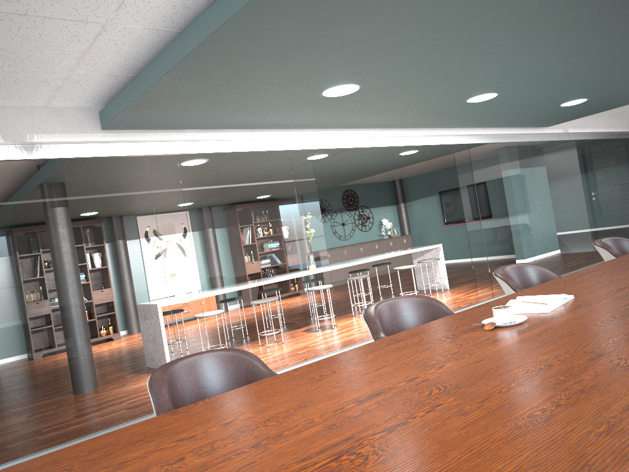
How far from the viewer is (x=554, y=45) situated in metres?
3.39

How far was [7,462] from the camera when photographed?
319 centimetres

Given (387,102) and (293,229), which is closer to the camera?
(387,102)

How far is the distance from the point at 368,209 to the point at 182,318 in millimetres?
9663

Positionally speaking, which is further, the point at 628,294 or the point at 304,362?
the point at 304,362

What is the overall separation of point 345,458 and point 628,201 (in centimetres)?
917

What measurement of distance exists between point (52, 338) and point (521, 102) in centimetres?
439

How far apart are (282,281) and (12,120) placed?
2236mm

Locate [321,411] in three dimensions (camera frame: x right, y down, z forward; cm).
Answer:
(2, 39, 123)

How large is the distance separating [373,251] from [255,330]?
8578mm

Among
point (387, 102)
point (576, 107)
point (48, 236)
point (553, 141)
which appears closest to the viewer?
point (48, 236)

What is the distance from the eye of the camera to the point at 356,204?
1303 cm

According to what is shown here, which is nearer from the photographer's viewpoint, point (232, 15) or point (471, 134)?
point (232, 15)

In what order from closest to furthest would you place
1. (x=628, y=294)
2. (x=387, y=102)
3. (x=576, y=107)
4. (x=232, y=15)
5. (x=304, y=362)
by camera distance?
1. (x=628, y=294)
2. (x=232, y=15)
3. (x=387, y=102)
4. (x=304, y=362)
5. (x=576, y=107)

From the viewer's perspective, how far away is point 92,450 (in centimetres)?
122

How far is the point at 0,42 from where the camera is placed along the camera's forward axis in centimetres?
245

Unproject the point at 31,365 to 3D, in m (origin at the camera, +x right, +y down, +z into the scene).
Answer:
(-1.72, 0.79, 3.31)

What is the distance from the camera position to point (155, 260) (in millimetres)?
3855

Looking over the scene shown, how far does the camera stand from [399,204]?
13.7 meters

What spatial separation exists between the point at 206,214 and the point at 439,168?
9221mm

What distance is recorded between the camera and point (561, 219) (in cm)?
732

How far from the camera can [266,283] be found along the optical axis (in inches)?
173

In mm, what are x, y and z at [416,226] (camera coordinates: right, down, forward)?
(2551, -239, 13668)
